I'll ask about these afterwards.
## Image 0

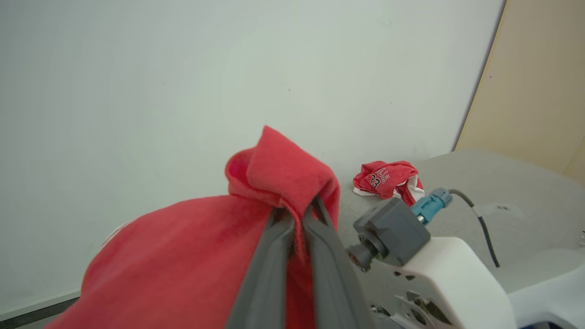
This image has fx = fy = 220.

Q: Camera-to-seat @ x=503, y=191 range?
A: Around 63.1 centimeters.
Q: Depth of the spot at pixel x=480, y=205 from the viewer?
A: Estimated at 58.0 centimeters.
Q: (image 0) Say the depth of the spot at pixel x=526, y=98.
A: Around 113.1 centimeters.
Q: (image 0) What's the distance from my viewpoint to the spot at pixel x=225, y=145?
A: About 68.5 centimeters.
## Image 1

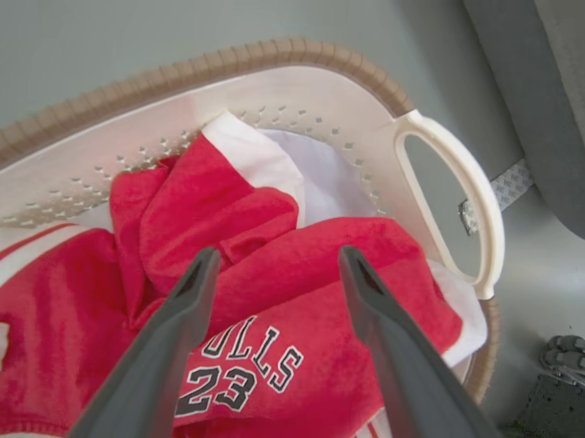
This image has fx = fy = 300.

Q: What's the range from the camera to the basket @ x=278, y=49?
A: Depth: 14.9 centimeters.
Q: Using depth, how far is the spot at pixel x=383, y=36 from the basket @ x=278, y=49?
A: They're about 26.1 centimeters apart.
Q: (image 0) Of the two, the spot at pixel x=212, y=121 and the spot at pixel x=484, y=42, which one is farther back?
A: It would be the spot at pixel x=484, y=42.
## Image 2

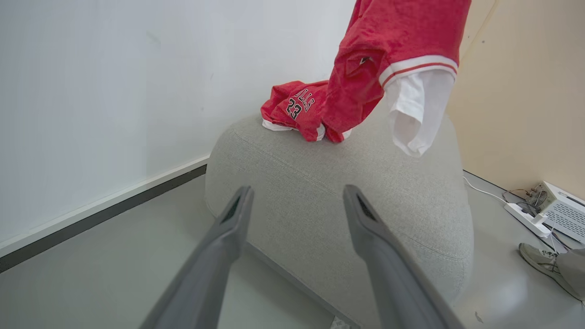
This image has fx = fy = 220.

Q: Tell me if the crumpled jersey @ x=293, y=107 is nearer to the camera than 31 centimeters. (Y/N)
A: N.
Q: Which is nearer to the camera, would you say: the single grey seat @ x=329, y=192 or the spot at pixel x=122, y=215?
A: The single grey seat @ x=329, y=192.
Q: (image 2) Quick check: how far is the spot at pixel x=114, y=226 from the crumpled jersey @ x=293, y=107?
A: I'd say 55.8 centimeters.
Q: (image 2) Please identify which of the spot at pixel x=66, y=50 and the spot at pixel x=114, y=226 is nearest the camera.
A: Looks like the spot at pixel x=66, y=50.
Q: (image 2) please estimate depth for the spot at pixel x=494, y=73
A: 114.0 centimeters.
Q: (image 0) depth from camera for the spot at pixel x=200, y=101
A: About 59.8 centimeters from the camera.
